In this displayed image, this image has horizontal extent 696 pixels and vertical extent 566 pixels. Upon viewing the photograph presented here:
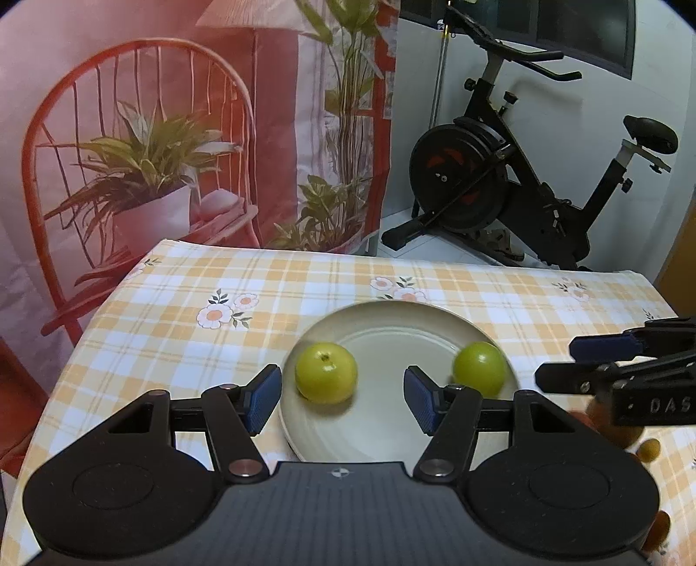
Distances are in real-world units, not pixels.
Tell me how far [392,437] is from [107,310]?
34.9 centimetres

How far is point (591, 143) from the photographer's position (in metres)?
0.93

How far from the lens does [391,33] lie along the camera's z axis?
0.67 metres

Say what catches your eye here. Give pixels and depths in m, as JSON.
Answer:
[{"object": "yellow-green fruit", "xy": [326, 377], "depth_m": 0.230}, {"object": "beige plate", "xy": [392, 440], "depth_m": 0.226}, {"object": "exercise bike", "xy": [522, 192], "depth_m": 1.056}, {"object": "checked tablecloth", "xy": [183, 322], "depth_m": 0.316}]

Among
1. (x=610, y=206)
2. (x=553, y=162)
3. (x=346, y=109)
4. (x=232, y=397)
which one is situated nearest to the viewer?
(x=232, y=397)

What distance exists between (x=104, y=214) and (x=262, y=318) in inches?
11.79

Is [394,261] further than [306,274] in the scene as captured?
Yes

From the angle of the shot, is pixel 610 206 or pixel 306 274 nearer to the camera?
pixel 306 274

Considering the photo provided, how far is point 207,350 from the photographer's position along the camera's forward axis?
29.0 centimetres

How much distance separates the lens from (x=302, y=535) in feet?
0.14

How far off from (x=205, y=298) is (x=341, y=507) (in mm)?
339

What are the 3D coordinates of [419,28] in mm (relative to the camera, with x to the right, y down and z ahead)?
(358, -1202, 1064)

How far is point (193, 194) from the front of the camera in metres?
0.49

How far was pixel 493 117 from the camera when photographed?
1005 mm

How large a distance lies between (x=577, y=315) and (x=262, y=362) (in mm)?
391

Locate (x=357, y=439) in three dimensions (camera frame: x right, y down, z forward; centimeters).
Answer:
(1.3, 10.8, 22.6)

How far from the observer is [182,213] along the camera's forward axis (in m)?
0.49

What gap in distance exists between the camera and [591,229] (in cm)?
109.1
